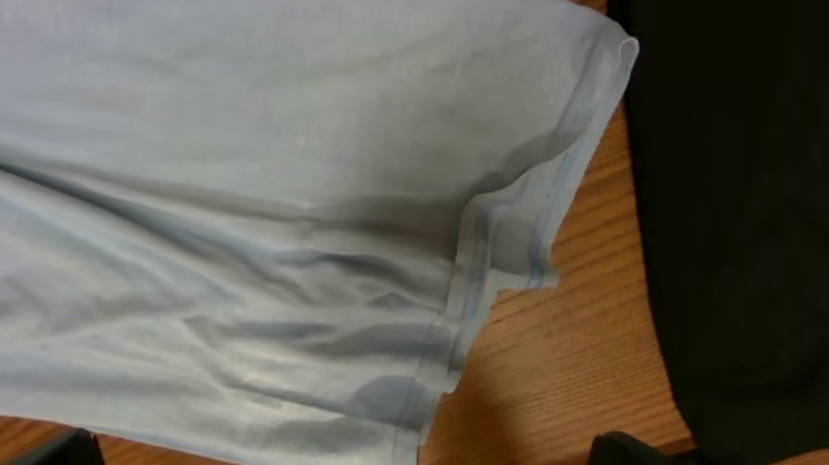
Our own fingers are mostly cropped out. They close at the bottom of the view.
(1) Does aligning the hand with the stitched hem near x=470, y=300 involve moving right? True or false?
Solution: true
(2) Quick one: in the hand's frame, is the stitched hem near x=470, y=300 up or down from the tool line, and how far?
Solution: down: 75 millimetres
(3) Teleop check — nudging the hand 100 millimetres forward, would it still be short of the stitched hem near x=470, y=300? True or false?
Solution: true
